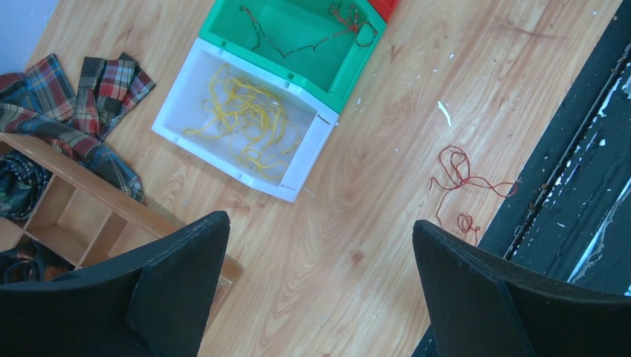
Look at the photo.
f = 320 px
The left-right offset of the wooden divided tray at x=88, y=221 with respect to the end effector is 321 mm to the left.
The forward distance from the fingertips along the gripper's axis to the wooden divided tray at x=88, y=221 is 151 mm.
